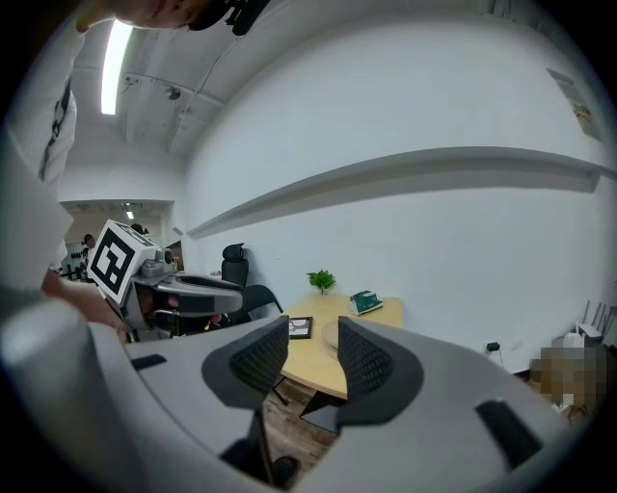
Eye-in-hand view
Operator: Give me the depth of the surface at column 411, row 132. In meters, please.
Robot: 0.507 m.
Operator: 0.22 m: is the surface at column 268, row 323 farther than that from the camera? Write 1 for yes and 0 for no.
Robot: 0
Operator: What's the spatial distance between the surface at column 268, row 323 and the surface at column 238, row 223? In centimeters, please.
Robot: 162.5 cm.
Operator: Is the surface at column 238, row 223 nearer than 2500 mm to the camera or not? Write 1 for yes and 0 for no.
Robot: 1
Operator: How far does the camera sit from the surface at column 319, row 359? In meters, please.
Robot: 0.421 m.
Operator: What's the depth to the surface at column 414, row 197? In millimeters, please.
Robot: 672 mm.
